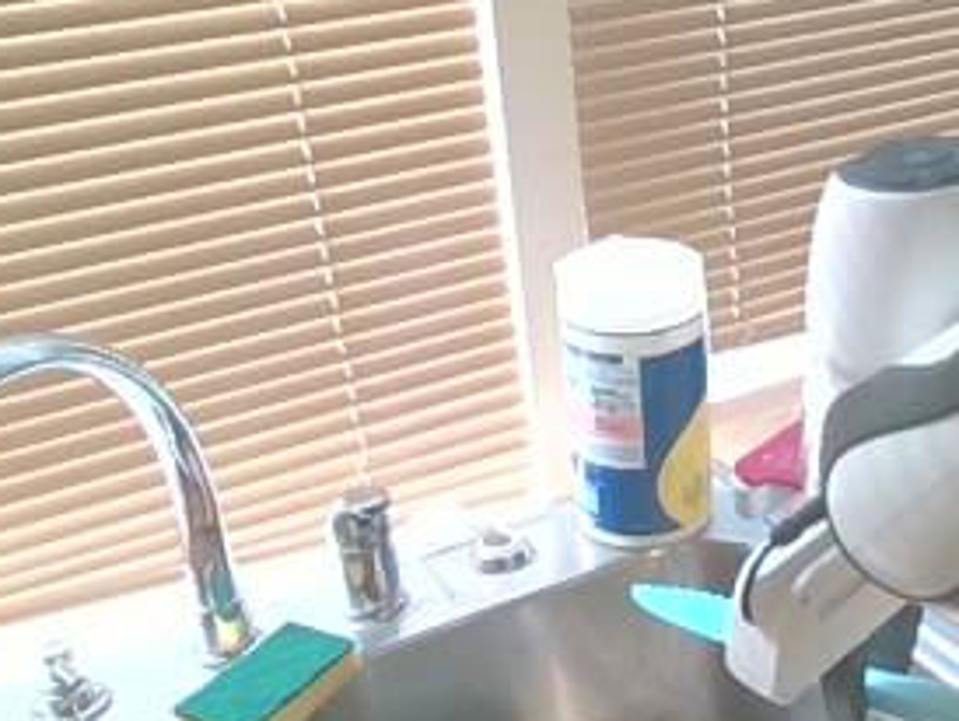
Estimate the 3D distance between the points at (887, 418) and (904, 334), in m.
0.089
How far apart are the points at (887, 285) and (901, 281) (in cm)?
0.6
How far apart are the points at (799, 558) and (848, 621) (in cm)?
5.7
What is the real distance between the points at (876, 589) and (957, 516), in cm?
21.1
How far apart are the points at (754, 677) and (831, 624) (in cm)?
4.6
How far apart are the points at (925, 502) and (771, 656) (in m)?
0.182
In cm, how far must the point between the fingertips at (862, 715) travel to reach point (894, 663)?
4.5
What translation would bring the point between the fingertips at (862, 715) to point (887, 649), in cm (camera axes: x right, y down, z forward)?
1.0, -4.4, -2.7
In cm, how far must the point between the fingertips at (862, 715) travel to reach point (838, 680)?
5.3
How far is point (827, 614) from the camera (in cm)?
67.9
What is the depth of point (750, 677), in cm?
67.7
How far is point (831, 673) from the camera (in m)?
0.760
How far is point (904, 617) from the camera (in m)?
0.761
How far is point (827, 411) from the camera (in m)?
0.649
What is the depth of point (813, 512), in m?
0.663
